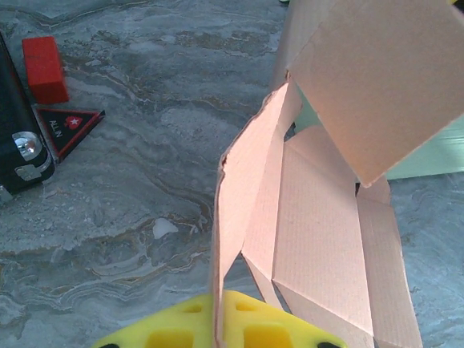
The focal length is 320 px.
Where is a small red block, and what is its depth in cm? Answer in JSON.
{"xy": [46, 82], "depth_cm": 28.9}
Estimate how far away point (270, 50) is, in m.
0.392
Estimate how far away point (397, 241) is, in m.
0.294
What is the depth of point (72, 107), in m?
0.316
